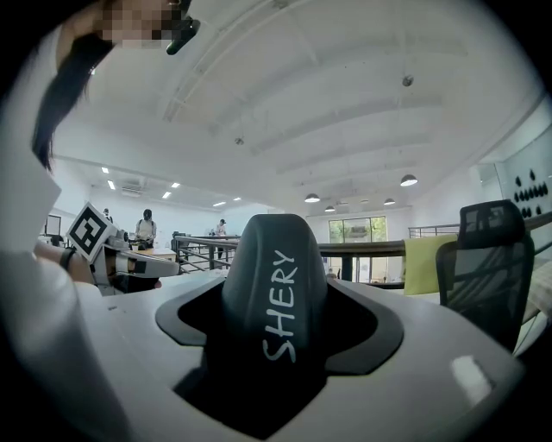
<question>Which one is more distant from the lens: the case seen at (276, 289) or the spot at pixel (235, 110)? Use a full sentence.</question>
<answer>Depth comparison of the case seen at (276, 289) and the spot at pixel (235, 110): the farther is the spot at pixel (235, 110).</answer>
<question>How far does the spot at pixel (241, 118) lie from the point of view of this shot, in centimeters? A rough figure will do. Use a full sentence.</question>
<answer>The estimated depth of the spot at pixel (241, 118) from the camera is 257 cm.</answer>
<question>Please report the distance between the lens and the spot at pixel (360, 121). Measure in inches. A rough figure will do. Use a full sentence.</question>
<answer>The spot at pixel (360, 121) is at a depth of 98 in.</answer>
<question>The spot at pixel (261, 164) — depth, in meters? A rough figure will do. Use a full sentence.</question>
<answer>Looking through the camera, the spot at pixel (261, 164) is about 4.58 m away.</answer>
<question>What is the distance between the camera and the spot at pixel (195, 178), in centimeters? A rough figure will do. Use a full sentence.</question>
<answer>Along the camera's viewing axis, the spot at pixel (195, 178) is 314 cm out.</answer>
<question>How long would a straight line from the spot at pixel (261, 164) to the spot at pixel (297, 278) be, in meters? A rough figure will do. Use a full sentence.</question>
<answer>The vector from the spot at pixel (261, 164) to the spot at pixel (297, 278) has a length of 4.91 m.</answer>
